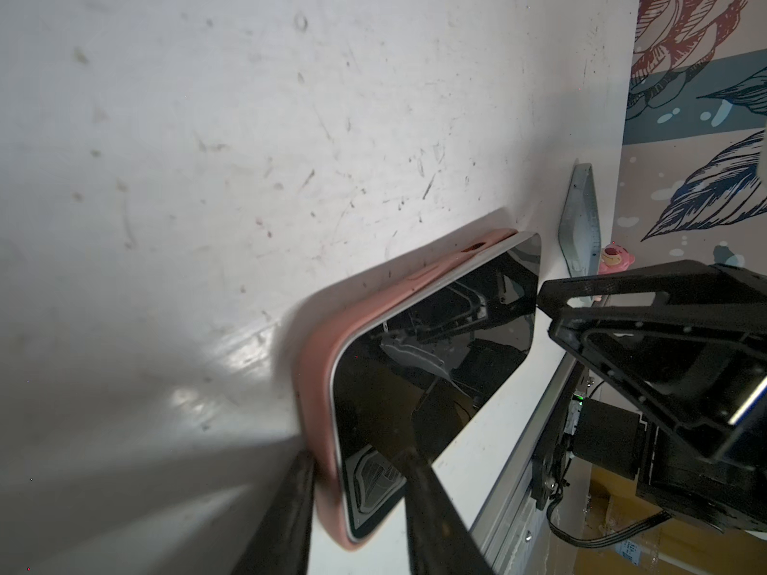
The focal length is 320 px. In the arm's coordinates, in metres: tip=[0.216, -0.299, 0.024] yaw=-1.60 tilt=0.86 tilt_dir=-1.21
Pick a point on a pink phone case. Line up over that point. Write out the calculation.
Pink phone case: at (315, 388)
Spot straight below the gripper: (355, 467)
Offset right in the image: about -0.010 m
Offset up in the image: about 0.026 m
Image right, in the arm's axes = (cos(yaw), sin(yaw)) = (cos(-1.60), sin(-1.60)) = (-0.029, -1.000)
Image up, in the arm's axes = (-sin(yaw), cos(yaw)) = (1.000, -0.029)
Move = offset right * image right + offset up * image up = -0.010 * (-0.029, -1.000) + 0.026 * (1.000, -0.029) = (0.026, 0.009) m
Target = tip + move = (0.216, -0.299) + (0.026, 0.009) = (0.242, -0.290) m
Length of the move = sqrt(0.026^2 + 0.009^2) = 0.028 m
Lined up to begin with (within 0.02 m)? 0.028 >= 0.02, so no
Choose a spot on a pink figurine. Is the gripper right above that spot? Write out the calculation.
Pink figurine: at (617, 258)
Spot straight below the gripper: (355, 467)
Offset right in the image: about 0.423 m
Offset up in the image: about 0.023 m
Image right, in the arm's axes = (cos(yaw), sin(yaw)) = (cos(-1.60), sin(-1.60)) = (-0.029, -1.000)
Image up, in the arm's axes = (-sin(yaw), cos(yaw)) = (1.000, -0.029)
Move = offset right * image right + offset up * image up = 0.423 * (-0.029, -1.000) + 0.023 * (1.000, -0.029) = (0.011, -0.424) m
Target = tip + move = (0.216, -0.299) + (0.011, -0.424) = (0.227, -0.723) m
Length of the move = sqrt(0.011^2 + (-0.424)^2) = 0.424 m
Lined up (within 0.02 m)? 0.424 >= 0.02, so no
